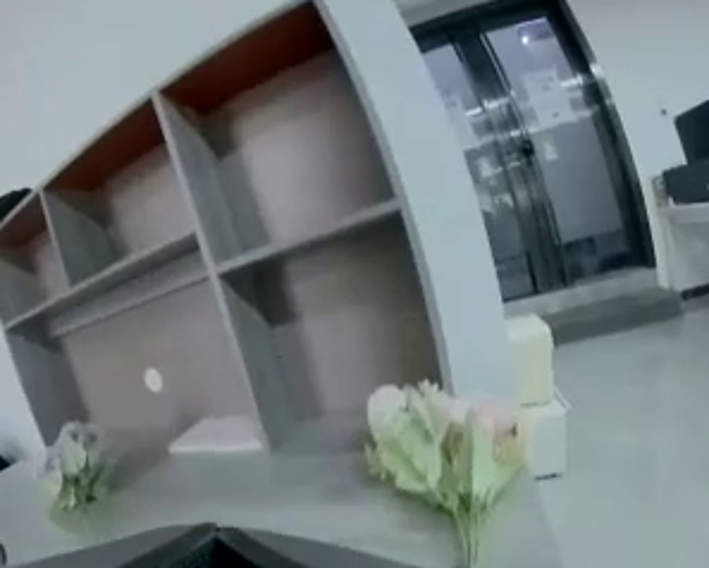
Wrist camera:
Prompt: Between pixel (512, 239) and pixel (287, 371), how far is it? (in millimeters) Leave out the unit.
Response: 2837

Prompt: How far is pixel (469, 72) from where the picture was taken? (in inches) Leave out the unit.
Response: 112.2

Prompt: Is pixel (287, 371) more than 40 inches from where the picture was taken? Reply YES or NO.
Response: NO

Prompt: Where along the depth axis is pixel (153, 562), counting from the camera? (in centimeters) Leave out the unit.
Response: 5.9

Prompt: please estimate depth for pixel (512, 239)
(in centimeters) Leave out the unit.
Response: 299.6

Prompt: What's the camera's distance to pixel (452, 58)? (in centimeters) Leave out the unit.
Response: 283.8

